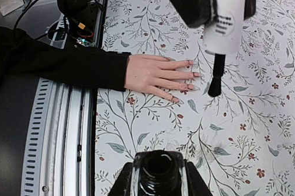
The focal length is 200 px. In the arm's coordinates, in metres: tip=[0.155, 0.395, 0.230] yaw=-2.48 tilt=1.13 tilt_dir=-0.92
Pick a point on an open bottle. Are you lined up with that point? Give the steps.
Open bottle: at (159, 163)
Going straight down, the gripper lands at: (159, 170)
Gap right in the picture ~ 0.000 m
Gap up in the picture ~ -0.001 m
Picture right, in the arm's axes = (cos(yaw), sin(yaw)) = (cos(-2.48), sin(-2.48)) = (-0.789, -0.614)
Picture up, in the arm's axes = (-sin(yaw), cos(yaw)) = (0.614, -0.789)
Move = gap right * picture right + gap up * picture up = 0.000 * (-0.789, -0.614) + (-0.001) * (0.614, -0.789) = (-0.001, 0.001) m
Target = tip + move = (0.155, 0.395) + (-0.001, 0.001) = (0.154, 0.396) m
Length of the move = sqrt((-0.001)**2 + 0.001**2) = 0.001 m
Lined up (within 0.02 m)? 0.001 < 0.02, so yes
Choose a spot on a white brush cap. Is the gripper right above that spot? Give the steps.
White brush cap: at (227, 6)
Going straight down, the gripper lands at: (159, 170)
Gap right in the picture ~ 0.024 m
Gap up in the picture ~ 0.039 m
Picture right, in the arm's axes = (cos(yaw), sin(yaw)) = (cos(-2.48), sin(-2.48)) = (-0.789, -0.614)
Picture up, in the arm's axes = (-sin(yaw), cos(yaw)) = (0.614, -0.789)
Move = gap right * picture right + gap up * picture up = 0.024 * (-0.789, -0.614) + 0.039 * (0.614, -0.789) = (0.005, -0.046) m
Target = tip + move = (0.155, 0.395) + (0.005, -0.046) = (0.160, 0.349) m
Length of the move = sqrt(0.005**2 + (-0.046)**2) = 0.046 m
Lined up (within 0.02 m)? 0.046 >= 0.02, so no
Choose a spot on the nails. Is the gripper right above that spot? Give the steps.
Nails: at (196, 74)
Going straight down, the gripper lands at: (159, 170)
Gap right in the picture ~ 0.079 m
Gap up in the picture ~ 0.217 m
Picture right, in the arm's axes = (cos(yaw), sin(yaw)) = (cos(-2.48), sin(-2.48)) = (-0.789, -0.614)
Picture up, in the arm's axes = (-sin(yaw), cos(yaw)) = (0.614, -0.789)
Move = gap right * picture right + gap up * picture up = 0.079 * (-0.789, -0.614) + 0.217 * (0.614, -0.789) = (0.071, -0.220) m
Target = tip + move = (0.155, 0.395) + (0.071, -0.220) = (0.226, 0.175) m
Length of the move = sqrt(0.071**2 + (-0.220)**2) = 0.231 m
Lined up (within 0.02 m)? 0.231 >= 0.02, so no
